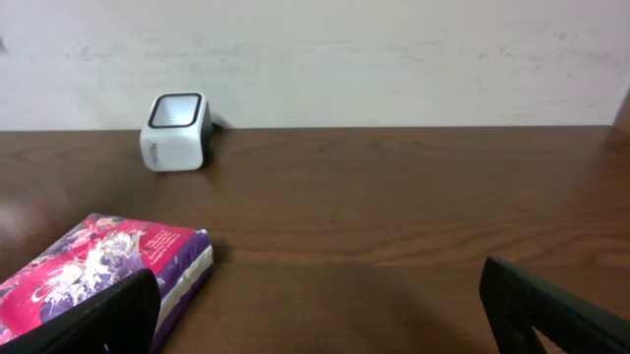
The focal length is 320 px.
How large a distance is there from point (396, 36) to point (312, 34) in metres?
0.138

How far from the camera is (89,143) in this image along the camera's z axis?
0.577m

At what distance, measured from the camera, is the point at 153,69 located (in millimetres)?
567

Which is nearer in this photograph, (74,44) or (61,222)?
(61,222)

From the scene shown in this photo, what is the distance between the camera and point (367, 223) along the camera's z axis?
1.207 feet

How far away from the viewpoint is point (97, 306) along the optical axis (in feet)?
0.232

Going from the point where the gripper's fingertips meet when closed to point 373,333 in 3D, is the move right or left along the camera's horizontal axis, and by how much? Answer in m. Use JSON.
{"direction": "right", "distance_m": 0.049}

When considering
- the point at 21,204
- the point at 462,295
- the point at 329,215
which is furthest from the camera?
the point at 21,204

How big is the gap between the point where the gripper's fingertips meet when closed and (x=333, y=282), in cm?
21.4

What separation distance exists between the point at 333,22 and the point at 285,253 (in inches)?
15.14

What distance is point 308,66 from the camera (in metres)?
0.555

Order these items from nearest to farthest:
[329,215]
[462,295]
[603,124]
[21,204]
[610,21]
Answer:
[462,295]
[329,215]
[21,204]
[610,21]
[603,124]

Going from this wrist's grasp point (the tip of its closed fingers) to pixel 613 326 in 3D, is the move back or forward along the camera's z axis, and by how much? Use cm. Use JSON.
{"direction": "back", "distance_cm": 3.7}

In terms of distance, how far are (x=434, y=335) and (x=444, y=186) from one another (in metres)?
0.228

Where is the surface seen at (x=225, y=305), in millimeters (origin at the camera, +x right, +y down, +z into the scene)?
(-75, 113, 278)

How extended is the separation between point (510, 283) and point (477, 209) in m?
0.339

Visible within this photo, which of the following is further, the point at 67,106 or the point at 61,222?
the point at 67,106

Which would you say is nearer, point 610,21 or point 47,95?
point 610,21

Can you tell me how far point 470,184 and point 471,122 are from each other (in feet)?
0.699

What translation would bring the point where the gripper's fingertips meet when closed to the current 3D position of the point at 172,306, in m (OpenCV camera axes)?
(-0.109, 0.067, 0.153)

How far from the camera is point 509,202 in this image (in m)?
0.397

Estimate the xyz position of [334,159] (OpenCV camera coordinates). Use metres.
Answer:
(0.035, -0.025, 0.501)

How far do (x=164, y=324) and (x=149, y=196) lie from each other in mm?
229

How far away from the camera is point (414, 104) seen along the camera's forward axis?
1.909 feet

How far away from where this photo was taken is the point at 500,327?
8.7 centimetres

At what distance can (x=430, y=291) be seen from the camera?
0.936 ft

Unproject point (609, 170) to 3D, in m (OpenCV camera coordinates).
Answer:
(0.430, -0.007, 0.457)
